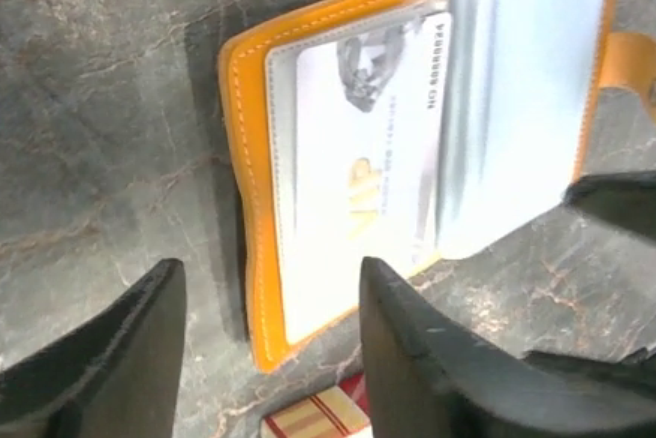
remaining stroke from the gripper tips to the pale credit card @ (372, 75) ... 2 inches
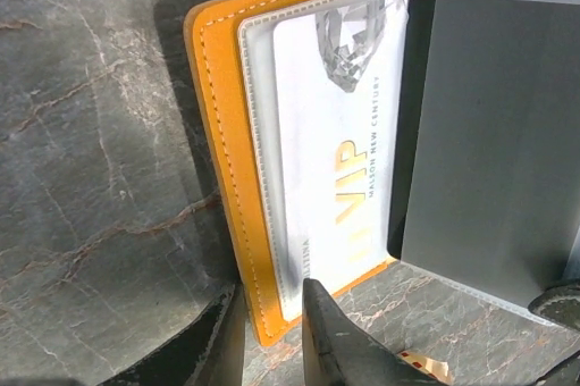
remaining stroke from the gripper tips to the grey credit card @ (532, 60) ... 1 inch
